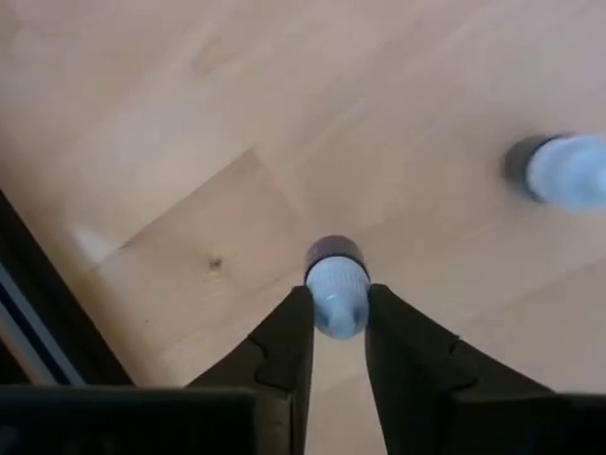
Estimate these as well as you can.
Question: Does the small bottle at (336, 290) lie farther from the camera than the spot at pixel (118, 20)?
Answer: No.

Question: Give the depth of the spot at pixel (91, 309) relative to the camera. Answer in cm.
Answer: 17.8 cm.

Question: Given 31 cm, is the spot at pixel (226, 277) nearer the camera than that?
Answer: Yes.

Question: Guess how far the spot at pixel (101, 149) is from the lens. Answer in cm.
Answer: 16.1 cm.

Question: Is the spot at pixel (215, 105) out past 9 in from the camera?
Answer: No.

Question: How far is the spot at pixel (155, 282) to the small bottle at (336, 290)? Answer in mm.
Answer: 98 mm.

